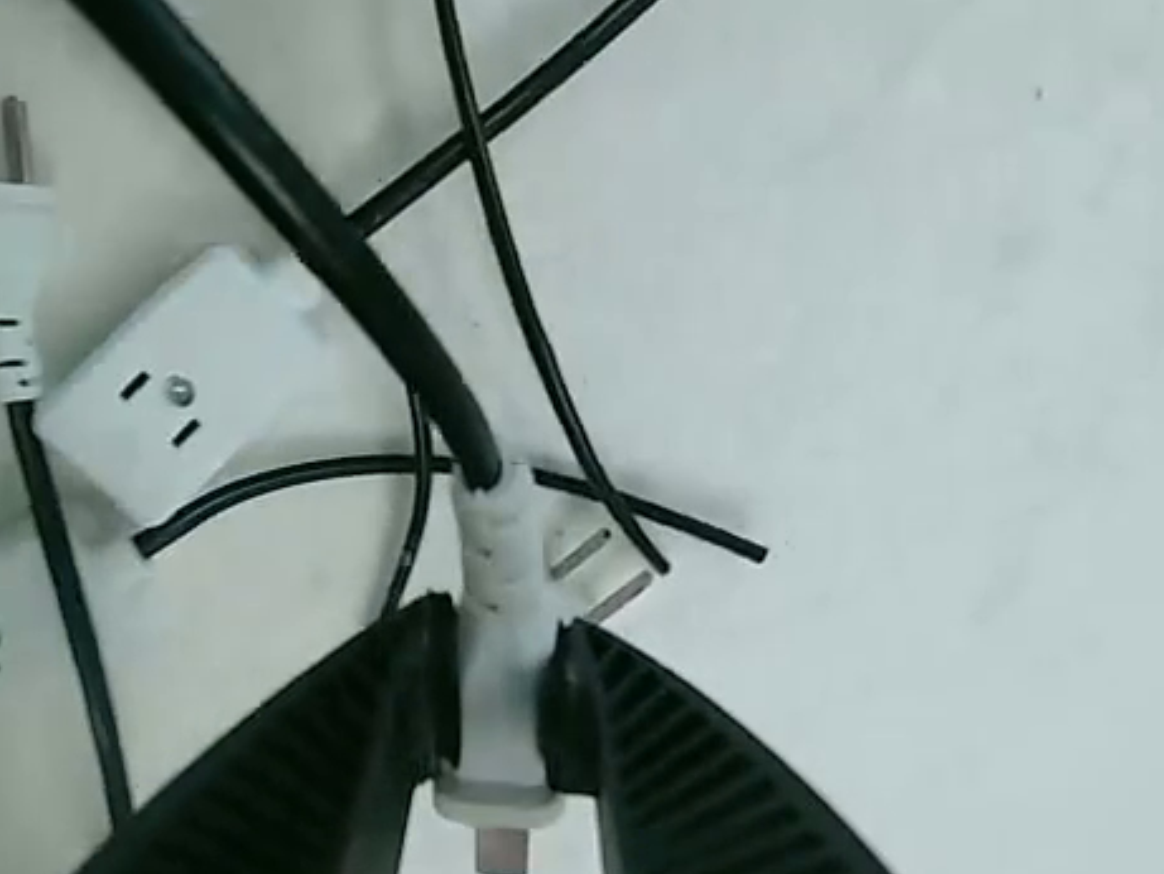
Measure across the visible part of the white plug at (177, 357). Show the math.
True size ~ 2.9 cm
Edge pixels: (135, 313), (253, 438)
Apparent size = sqrt((253 - 135)**2 + (438 - 313)**2) = 172 px
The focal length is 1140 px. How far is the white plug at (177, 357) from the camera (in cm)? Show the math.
Distance from the camera = focal length * true size / apparent size = 1140 * 2.9 / 172 = 19.2 cm
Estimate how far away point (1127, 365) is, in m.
0.231
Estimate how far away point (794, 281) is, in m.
0.221
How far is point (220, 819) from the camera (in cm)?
9.7
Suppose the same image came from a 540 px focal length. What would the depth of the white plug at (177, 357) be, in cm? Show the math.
Distance from the camera = focal length * true size / apparent size = 540 * 2.9 / 172 = 9.1 cm
